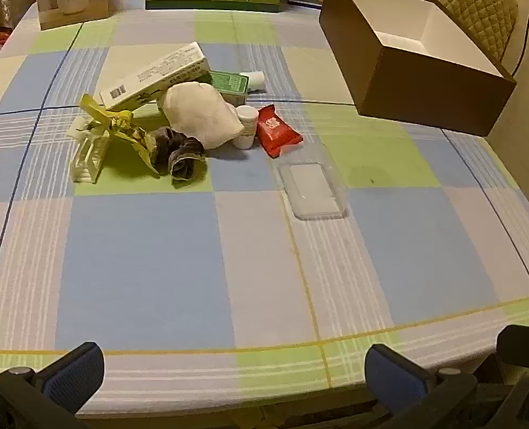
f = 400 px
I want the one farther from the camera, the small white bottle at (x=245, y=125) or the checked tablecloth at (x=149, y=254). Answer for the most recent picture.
the small white bottle
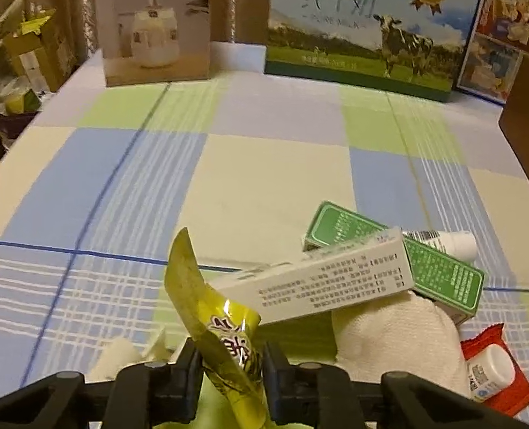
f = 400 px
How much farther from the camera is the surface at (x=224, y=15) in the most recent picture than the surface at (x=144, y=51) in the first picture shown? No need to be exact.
72cm
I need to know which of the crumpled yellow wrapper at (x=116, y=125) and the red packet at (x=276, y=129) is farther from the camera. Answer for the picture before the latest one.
the red packet
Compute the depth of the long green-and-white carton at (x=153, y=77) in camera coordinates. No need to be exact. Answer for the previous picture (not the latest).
about 42cm
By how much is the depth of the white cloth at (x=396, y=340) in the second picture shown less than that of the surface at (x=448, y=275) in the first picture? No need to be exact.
21cm
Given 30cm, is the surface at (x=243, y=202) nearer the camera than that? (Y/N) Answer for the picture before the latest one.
N
